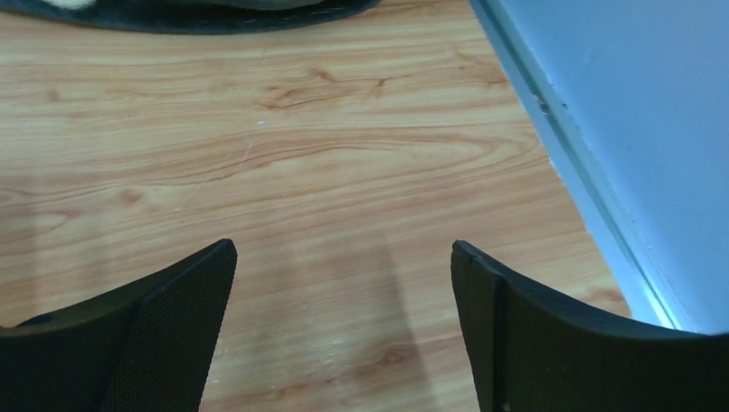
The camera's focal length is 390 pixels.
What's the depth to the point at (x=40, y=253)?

18.3 centimeters

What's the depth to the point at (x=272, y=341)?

18.5 centimeters

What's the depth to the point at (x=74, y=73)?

22.8 centimeters

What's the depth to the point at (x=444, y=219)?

23.0 centimeters

